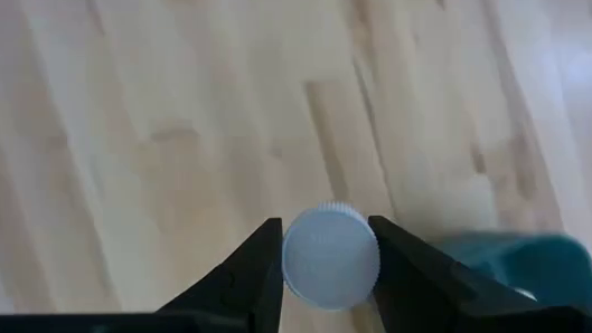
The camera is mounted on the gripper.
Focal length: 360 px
Q: What's the as-the-crow-flies distance from the surface at 75,186 to the surface at 102,82?
A: 7.7 cm.
Q: Where along the depth axis is the surface at 509,107, counting from the camera?
A: 30.2 cm.
Q: How far does the camera sit from the surface at 143,164?
A: 26.6 cm.
Q: how far is the surface at 321,70 from the surface at 308,162 in real life
A: 7.1 cm.
Q: Which is farther away in this picture, the surface at 564,172 or the surface at 102,82?
A: The surface at 564,172.
Q: The surface at 564,172 from the surface at 143,164, distance?
A: 34.7 cm.
Q: Quick sanity check: the surface at 308,162 more than 20 cm out from the camera? Write 1 for yes and 0 for no.
A: 1
